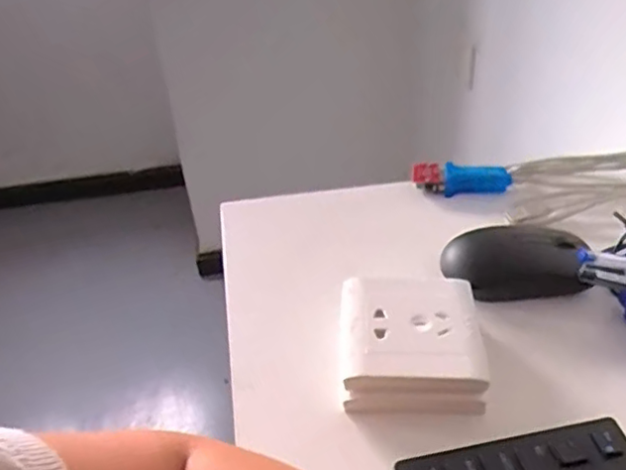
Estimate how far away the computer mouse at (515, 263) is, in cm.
45.0
